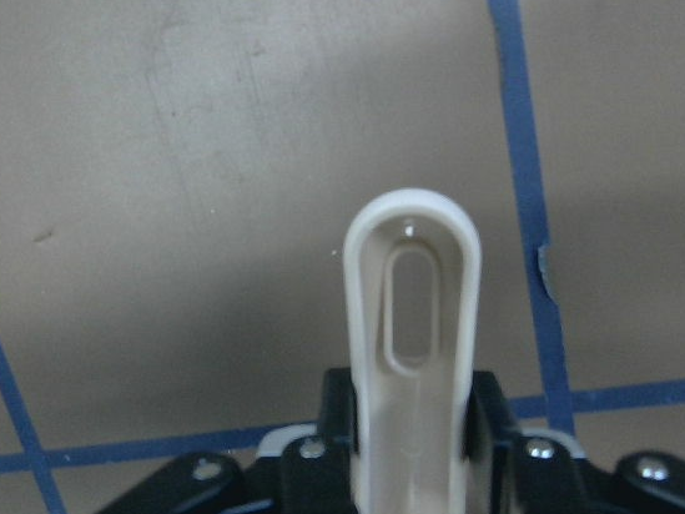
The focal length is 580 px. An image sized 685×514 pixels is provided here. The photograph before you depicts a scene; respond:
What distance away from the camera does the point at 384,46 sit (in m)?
0.209

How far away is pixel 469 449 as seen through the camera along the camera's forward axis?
0.469 feet

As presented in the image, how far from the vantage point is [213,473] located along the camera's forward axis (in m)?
0.101

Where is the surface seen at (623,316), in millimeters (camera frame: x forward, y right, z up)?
(208, 103, -22)

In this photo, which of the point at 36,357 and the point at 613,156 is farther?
the point at 36,357

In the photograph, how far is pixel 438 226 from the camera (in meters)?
0.140

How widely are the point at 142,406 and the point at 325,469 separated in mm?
182

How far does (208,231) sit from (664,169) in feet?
0.562

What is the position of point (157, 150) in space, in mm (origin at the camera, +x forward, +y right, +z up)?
(234, -73, 42)

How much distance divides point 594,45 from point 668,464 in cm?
14.7

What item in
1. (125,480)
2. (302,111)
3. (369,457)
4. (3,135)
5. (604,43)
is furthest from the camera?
(125,480)

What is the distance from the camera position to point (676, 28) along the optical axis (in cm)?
18.9

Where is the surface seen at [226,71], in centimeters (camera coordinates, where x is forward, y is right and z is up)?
(22.2, -4.4, 7.0)

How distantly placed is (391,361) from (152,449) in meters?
0.156

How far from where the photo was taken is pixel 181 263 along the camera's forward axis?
0.241 metres

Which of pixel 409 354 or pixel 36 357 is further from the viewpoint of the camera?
pixel 36 357

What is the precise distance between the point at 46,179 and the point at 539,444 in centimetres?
22.3

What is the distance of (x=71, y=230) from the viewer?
0.815 feet

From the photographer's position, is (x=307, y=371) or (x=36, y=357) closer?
(x=307, y=371)

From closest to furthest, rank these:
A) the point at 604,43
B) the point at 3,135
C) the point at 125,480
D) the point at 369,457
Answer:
the point at 369,457 < the point at 604,43 < the point at 3,135 < the point at 125,480

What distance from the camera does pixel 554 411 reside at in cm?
21.9

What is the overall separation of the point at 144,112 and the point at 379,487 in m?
0.167

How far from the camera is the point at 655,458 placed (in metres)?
0.103
